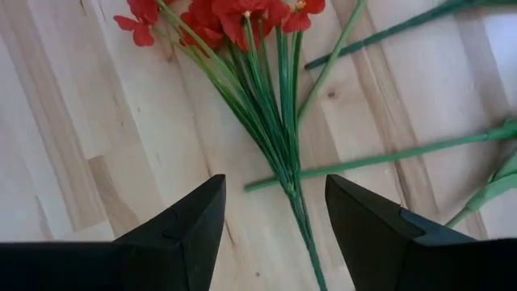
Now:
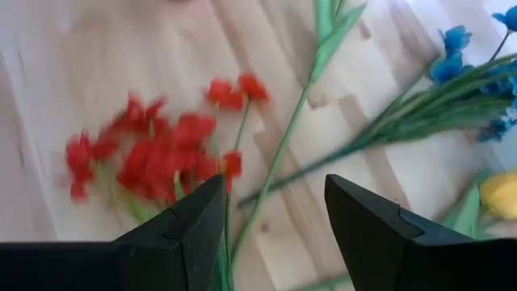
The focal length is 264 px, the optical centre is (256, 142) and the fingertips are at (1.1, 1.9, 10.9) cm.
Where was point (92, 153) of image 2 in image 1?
out of view
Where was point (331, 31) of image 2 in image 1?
out of view
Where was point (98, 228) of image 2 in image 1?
[164, 79]
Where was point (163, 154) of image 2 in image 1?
out of view
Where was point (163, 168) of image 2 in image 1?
[232, 5]
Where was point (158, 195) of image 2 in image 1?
[228, 37]
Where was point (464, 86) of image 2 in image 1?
out of view
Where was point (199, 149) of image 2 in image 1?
out of view
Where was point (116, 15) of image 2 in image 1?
out of view
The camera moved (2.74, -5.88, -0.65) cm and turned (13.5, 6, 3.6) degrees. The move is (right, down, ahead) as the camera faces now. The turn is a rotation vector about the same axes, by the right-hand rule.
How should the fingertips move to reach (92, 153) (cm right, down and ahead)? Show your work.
Same point in image 1: out of view, so can't triangulate
Depth by eye ≈ 19.3 cm
Right of the camera ≈ -12.2 cm
Down from the camera ≈ 0.8 cm
Offset = (right, down, depth) − fingertips = (-12.2, 0.8, 19.3) − (1.1, 1.9, 10.9) = (-13.3, -1.1, 8.4) cm
Between the fingers? no
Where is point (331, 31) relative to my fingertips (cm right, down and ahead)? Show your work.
Same point in image 1: out of view, so can't triangulate
Depth by eye ≈ 22.9 cm
Right of the camera = (x − centre x) × depth ÷ focal length = (331 − 256) × 22.9 ÷ 264 = 6.5 cm
Down from the camera = (y − centre y) × depth ÷ focal length = (31 − 142) × 22.9 ÷ 264 = -9.6 cm
Offset = (right, down, depth) − fingertips = (6.5, -9.6, 22.9) − (1.1, 1.9, 10.9) = (5.4, -11.5, 12.0) cm
Between the fingers? no
